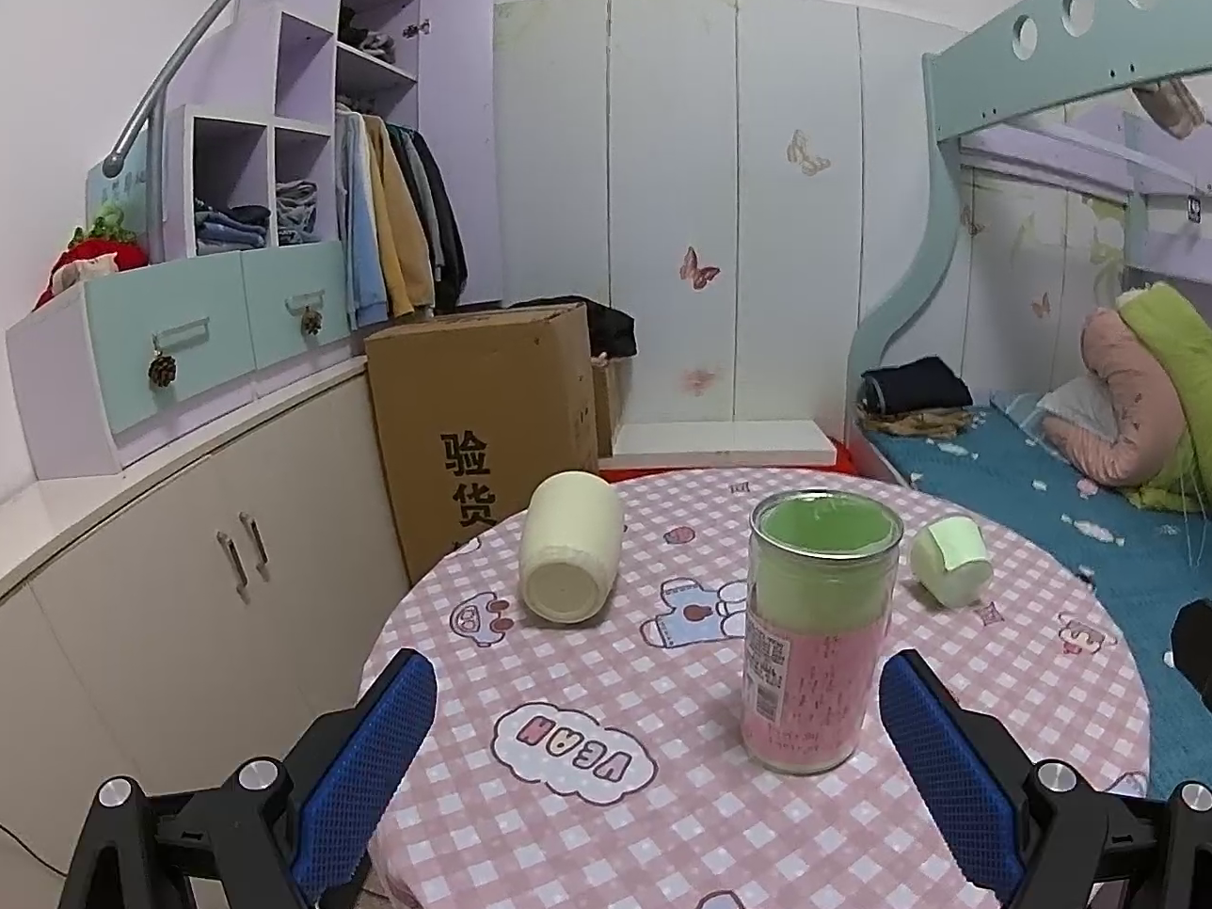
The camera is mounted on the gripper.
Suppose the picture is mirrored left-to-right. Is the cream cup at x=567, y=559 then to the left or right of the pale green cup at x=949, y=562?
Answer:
Right.
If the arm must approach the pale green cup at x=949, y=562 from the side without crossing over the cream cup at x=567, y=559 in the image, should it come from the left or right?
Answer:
Right.
